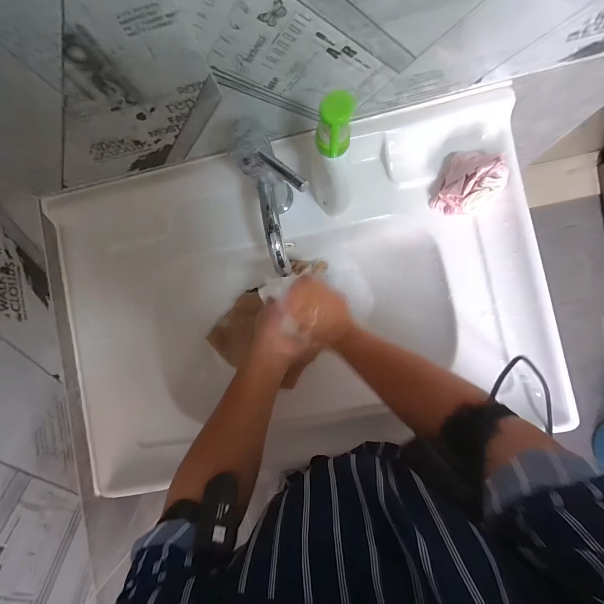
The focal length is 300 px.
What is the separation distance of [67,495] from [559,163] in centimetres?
191.4

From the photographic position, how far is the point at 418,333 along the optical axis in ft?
1.67

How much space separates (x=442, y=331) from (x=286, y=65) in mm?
412

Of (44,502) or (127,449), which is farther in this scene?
(127,449)

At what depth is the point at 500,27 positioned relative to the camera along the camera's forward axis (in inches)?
12.57

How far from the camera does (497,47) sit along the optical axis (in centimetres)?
34.8

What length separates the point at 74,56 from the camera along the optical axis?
0.26 meters

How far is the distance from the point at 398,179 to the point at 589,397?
1.33m

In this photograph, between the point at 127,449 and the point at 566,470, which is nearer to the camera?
the point at 566,470

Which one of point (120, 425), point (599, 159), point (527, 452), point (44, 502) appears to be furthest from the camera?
point (599, 159)

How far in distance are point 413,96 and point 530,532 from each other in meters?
0.47

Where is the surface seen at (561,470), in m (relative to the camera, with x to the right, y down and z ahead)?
(0.182, 0.118, 0.210)

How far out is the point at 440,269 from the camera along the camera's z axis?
470 mm

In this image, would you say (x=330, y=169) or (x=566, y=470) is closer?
(x=566, y=470)

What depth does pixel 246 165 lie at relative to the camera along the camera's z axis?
32.5 cm

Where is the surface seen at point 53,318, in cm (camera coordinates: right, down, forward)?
(-37.3, 2.5, 45.1)

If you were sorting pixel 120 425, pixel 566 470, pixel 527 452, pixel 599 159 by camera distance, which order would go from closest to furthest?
pixel 566 470
pixel 527 452
pixel 120 425
pixel 599 159

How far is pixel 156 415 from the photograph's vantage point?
531mm

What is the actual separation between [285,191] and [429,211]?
22.5 centimetres

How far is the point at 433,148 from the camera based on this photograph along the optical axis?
450 millimetres

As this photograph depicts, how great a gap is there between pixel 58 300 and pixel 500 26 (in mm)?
672

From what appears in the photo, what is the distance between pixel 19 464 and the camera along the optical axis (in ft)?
1.21

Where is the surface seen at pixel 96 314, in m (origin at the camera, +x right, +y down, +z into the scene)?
(-0.344, 0.021, 0.502)
